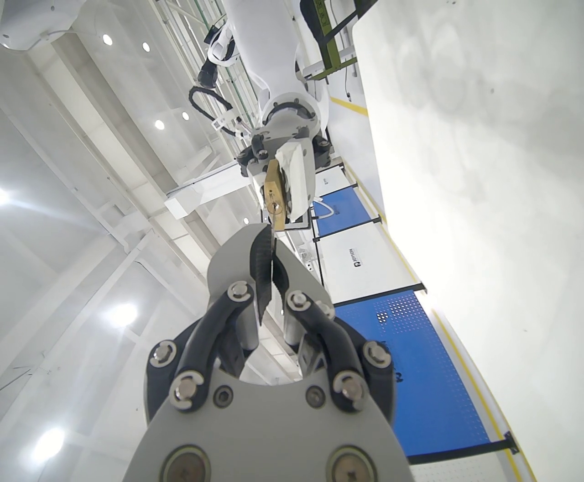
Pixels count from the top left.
Q1. How far off is the round keyhole at [273, 208] from whoever took this picture?
(A) 0.16 meters
(B) 0.04 meters
(C) 0.08 meters
(D) 0.02 meters
A1. (A)

Q2. What distance separates point [293, 195] from the camera?
(A) 0.16 meters
(B) 0.27 meters
A2. (A)

Q3. Report the point-to-point distance between point [178, 86] and the round keyhole at [273, 208].
(A) 5.73 meters
(B) 12.28 meters
A3. (A)

